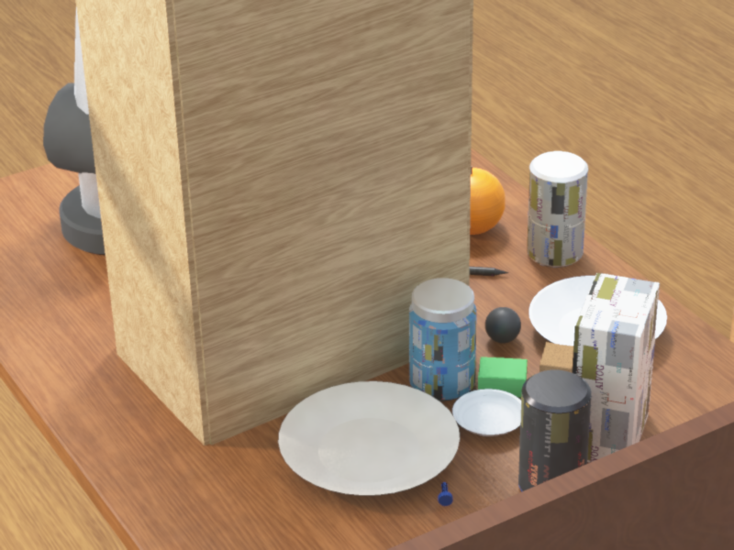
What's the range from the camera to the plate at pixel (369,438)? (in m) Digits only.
1.85
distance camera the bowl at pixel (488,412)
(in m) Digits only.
1.89
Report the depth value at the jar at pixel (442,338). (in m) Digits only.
1.86
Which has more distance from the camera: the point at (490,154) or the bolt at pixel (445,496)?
point at (490,154)
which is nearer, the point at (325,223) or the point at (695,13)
point at (325,223)
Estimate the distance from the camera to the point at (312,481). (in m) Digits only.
1.77
